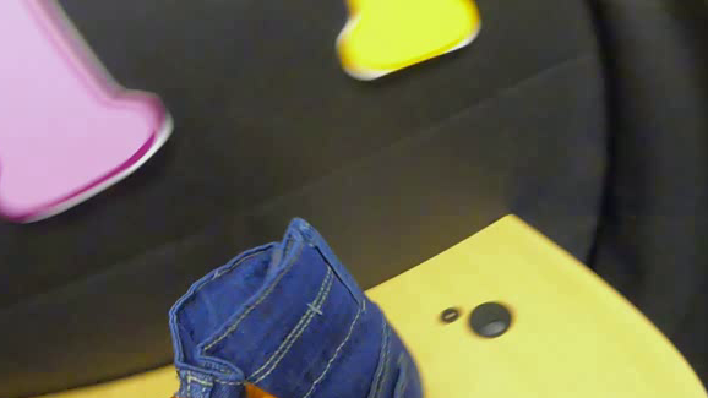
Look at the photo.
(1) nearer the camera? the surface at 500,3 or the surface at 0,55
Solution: the surface at 0,55
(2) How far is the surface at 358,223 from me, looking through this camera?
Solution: 439mm
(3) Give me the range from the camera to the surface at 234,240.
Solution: 376mm
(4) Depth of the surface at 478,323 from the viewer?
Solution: 407mm
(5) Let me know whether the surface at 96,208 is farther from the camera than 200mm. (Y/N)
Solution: Y
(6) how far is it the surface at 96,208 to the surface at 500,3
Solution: 507mm
